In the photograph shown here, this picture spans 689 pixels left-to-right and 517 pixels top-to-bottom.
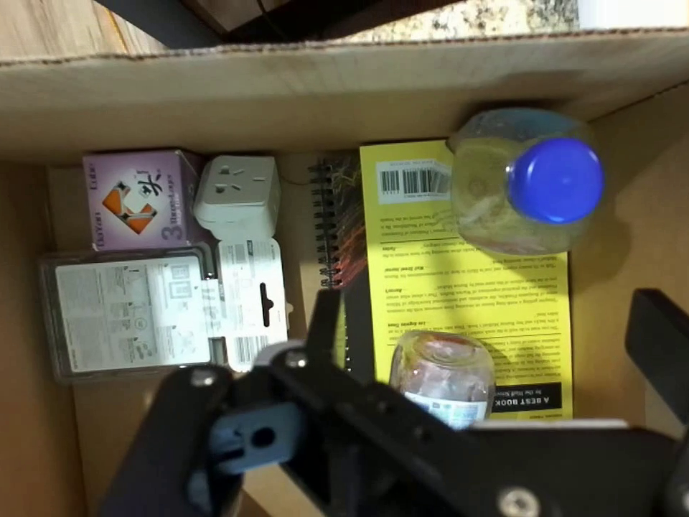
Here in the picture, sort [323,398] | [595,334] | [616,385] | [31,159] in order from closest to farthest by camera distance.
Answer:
1. [323,398]
2. [616,385]
3. [595,334]
4. [31,159]

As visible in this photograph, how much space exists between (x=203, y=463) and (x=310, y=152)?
1.056ft

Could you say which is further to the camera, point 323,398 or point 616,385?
point 616,385

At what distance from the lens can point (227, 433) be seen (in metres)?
0.110

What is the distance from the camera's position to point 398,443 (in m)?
0.083

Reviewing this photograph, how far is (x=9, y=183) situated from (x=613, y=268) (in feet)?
1.291

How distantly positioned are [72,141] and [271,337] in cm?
18.2

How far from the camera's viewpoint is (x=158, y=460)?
0.290 feet

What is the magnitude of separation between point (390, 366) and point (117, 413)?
22.5 cm

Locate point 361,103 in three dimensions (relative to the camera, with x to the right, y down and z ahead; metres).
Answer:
(0.007, -0.064, 0.217)

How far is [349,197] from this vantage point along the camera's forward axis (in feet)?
1.280

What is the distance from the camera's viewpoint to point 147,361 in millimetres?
404

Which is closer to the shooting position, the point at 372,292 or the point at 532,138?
the point at 532,138

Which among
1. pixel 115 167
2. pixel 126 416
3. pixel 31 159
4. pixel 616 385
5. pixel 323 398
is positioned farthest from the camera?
pixel 126 416

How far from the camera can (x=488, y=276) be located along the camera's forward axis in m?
0.358

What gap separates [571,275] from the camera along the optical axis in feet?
1.154

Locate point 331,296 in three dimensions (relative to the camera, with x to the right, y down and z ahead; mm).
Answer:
(-4, 11, 151)

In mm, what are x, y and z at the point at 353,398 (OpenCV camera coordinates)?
(2, 25, 95)

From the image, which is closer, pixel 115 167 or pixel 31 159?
pixel 115 167

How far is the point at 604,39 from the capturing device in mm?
138

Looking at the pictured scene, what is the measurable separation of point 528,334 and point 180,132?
25.8cm

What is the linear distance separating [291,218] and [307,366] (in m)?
0.292

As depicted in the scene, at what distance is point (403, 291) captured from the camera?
365mm
